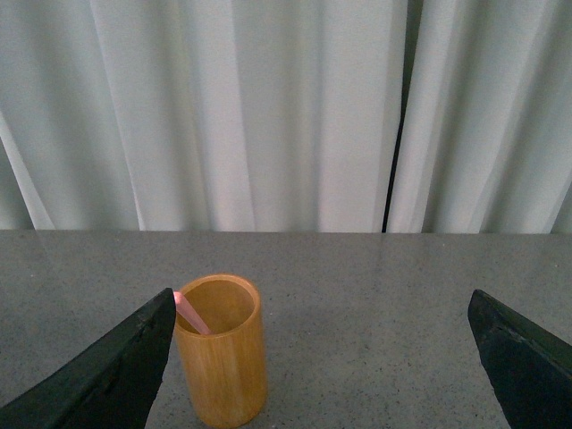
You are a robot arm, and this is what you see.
Should you shift left or right to be lined up with the pink chopstick?
=> Left, as far as I can tell.
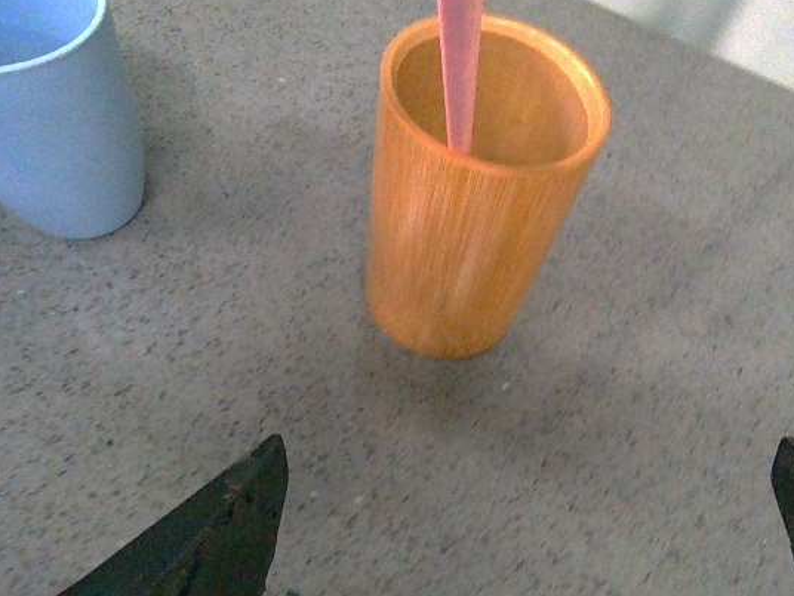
Should you shift left or right to be lined up with the blue cup?
=> Left, as far as I can tell.
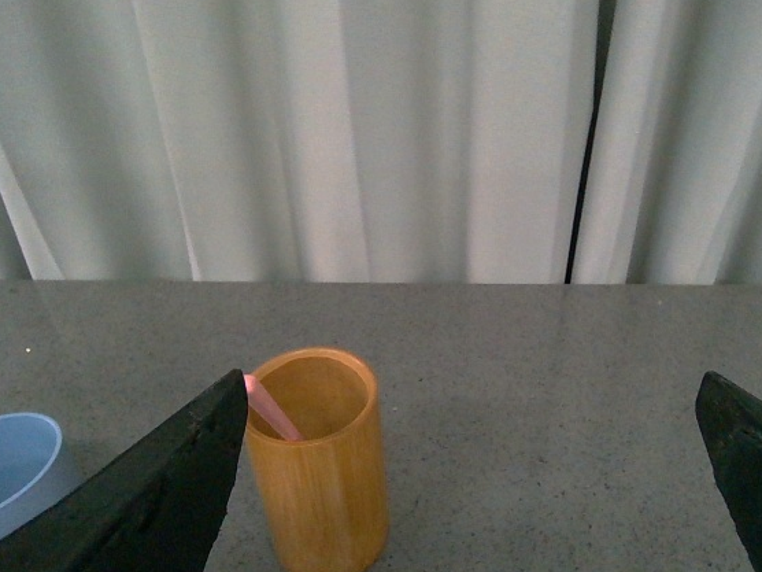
Should you shift left or right to be lined up with the pink chopstick?
=> Left, as far as I can tell.
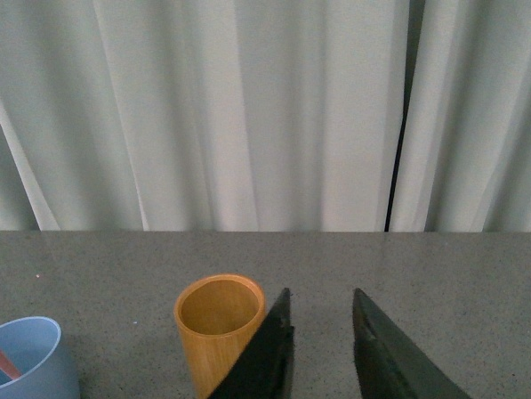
Should you shift left or right to be lined up with the blue cup?
=> Left, as far as I can tell.
